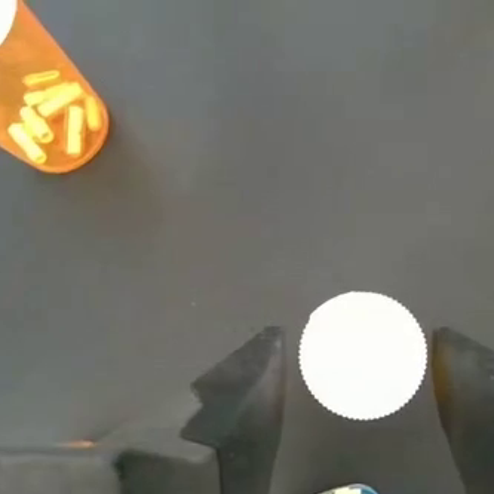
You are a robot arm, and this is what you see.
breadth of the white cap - 0.03 m
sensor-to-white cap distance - 0.10 m
